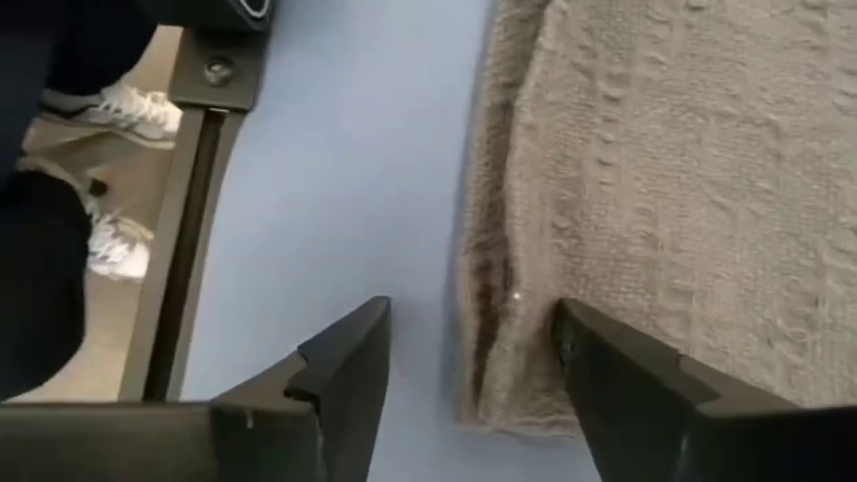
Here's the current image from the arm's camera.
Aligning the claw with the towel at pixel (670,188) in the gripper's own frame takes 58 millimetres to the right and 27 millimetres up.
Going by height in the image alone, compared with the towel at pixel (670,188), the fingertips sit lower.
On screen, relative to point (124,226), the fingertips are lower.
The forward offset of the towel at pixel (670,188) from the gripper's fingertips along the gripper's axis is 24 millimetres.
